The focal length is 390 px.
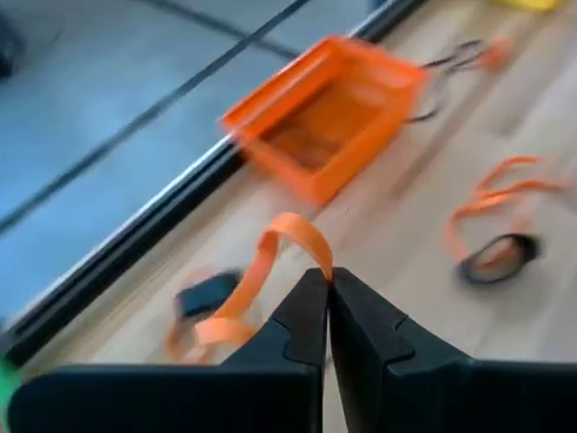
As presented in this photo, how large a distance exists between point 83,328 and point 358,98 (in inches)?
12.67

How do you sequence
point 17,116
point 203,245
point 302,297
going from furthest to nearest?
point 17,116
point 203,245
point 302,297

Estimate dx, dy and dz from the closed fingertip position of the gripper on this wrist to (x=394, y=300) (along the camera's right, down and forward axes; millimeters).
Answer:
(65, 40, 169)

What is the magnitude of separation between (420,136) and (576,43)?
0.211 m

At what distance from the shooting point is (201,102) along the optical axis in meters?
1.815

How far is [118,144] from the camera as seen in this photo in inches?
68.29

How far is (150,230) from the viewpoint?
0.326 metres

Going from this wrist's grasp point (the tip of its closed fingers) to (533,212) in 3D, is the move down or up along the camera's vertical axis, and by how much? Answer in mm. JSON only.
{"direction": "up", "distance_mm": 23}

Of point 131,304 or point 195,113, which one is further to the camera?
point 195,113

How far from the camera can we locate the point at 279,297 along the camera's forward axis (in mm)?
293

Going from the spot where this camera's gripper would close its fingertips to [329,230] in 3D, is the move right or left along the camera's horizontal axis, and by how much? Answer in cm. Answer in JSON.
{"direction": "right", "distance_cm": 2.3}

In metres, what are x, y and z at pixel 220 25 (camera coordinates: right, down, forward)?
(-0.381, -1.071, 2.194)

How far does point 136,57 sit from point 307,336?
240.7 centimetres

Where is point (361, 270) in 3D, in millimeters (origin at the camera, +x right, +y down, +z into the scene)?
(55, 41, 295)

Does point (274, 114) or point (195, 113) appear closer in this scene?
point (274, 114)

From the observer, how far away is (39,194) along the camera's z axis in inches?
64.41

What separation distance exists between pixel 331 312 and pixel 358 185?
0.260 m

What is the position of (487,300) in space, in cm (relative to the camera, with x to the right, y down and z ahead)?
(13.8, 5.8, 26.7)

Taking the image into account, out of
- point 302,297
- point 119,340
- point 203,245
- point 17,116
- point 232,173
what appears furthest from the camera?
point 17,116

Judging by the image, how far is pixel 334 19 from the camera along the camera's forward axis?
6.697ft

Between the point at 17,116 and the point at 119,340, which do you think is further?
the point at 17,116

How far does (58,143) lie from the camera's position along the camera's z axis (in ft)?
5.922

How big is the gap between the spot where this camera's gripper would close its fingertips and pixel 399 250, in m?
0.204

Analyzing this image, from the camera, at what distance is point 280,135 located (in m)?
0.381

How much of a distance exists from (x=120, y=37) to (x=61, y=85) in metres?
0.464

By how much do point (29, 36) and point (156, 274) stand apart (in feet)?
9.433

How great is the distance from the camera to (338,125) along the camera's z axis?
381 millimetres
